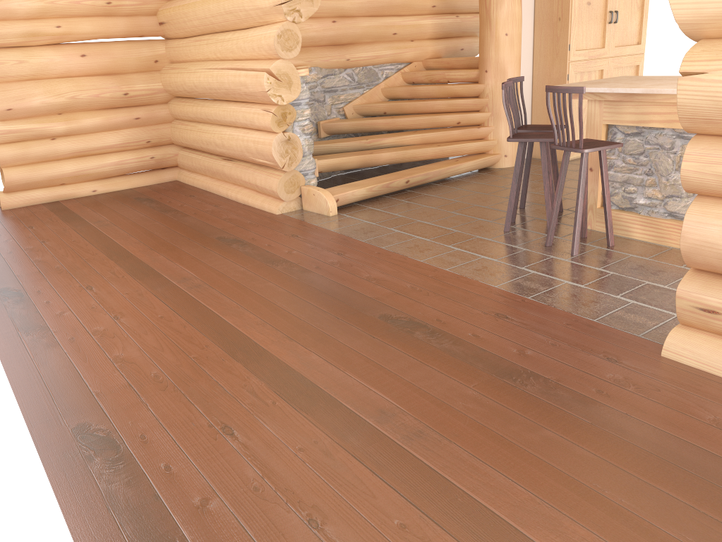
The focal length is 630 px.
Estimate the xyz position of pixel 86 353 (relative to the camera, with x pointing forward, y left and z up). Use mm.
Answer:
(3942, 1730, -518)

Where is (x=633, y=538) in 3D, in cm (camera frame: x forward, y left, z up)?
(223, -97, -95)

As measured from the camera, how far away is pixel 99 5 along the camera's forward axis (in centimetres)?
810

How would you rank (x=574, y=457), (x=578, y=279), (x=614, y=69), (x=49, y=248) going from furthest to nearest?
(x=614, y=69), (x=49, y=248), (x=578, y=279), (x=574, y=457)

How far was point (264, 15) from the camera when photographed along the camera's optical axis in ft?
21.0

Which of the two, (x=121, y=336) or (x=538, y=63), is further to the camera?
(x=538, y=63)

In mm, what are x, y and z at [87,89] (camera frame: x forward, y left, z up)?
(8236, 3595, 2383)

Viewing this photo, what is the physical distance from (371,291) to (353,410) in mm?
1597

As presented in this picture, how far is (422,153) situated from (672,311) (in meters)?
4.53

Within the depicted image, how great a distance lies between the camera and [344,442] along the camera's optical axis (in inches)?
113

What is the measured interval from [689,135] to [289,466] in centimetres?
401

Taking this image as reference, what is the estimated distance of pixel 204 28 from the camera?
7.62 m

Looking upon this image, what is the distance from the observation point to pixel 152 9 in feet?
27.9

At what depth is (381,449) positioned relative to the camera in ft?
9.21

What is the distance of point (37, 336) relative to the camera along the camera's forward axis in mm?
4238

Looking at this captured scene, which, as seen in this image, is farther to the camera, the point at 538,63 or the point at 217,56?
the point at 538,63

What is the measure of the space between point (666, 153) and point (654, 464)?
10.5ft

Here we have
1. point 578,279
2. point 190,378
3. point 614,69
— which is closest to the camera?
point 190,378

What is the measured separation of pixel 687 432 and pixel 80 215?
6.91m

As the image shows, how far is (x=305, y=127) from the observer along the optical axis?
6.91m

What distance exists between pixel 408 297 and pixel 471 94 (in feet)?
16.2

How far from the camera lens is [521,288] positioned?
4.49 m

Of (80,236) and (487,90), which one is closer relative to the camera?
(80,236)
